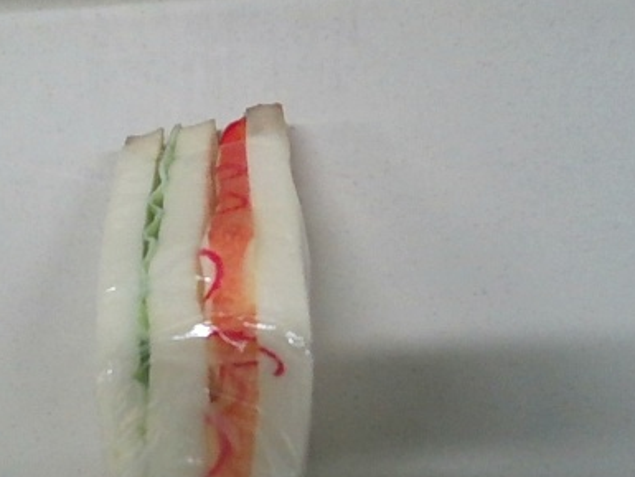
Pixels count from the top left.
pixel 99,51 camera range: 20.1 cm
pixel 70,415 depth from viewpoint: 19.8 cm
pixel 264,177-pixel 213,58 closer to camera: pixel 264,177
depth at pixel 7,261: 19.8 cm
sensor-to-pixel 182,349 distance: 12.9 cm
pixel 620,22 camera distance: 20.9 cm
pixel 213,58 ↔ pixel 99,51 distance: 3.7 cm
